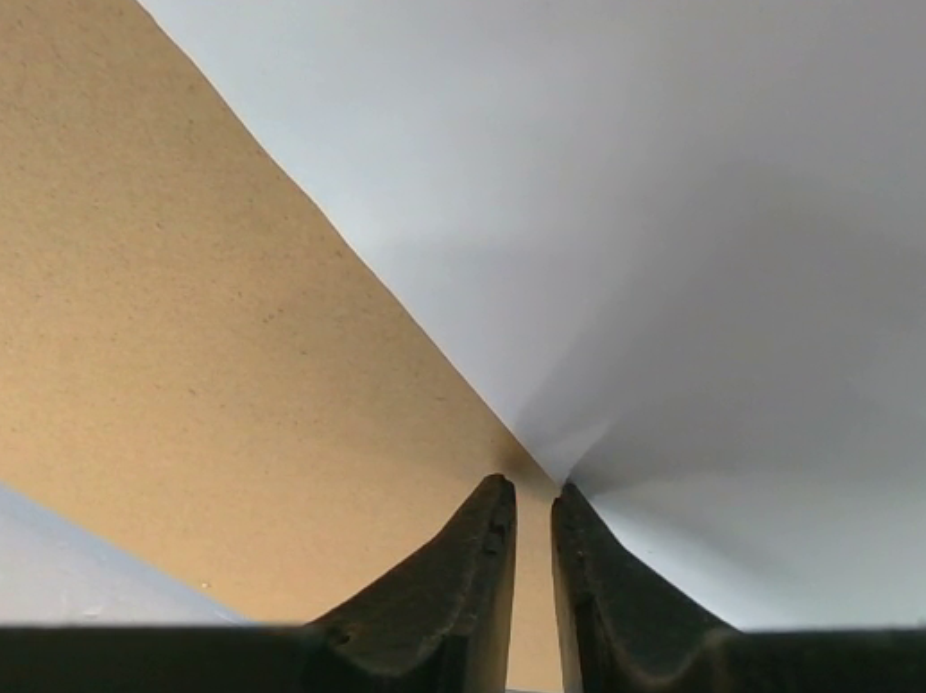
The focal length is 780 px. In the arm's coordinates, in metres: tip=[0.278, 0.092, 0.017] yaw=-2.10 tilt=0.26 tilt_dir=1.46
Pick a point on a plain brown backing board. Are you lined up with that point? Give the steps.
Plain brown backing board: pixel (92, 301)
Spot straight below the gripper: (536, 476)
Offset right in the picture ~ -0.081 m
Offset up in the picture ~ 0.031 m
Picture right, in the arm's axes = (cos(yaw), sin(yaw)) = (cos(-2.10), sin(-2.10)) = (-0.505, -0.863)
Picture up, in the arm's axes = (-sin(yaw), cos(yaw)) = (0.863, -0.505)
Move = offset right * picture right + offset up * picture up = -0.081 * (-0.505, -0.863) + 0.031 * (0.863, -0.505) = (0.068, 0.054) m
Target = tip + move = (0.278, 0.092) + (0.068, 0.054) = (0.346, 0.146) m
Length of the move = sqrt(0.068**2 + 0.054**2) = 0.087 m
Lined up (within 0.02 m)? 0.087 >= 0.02, so no
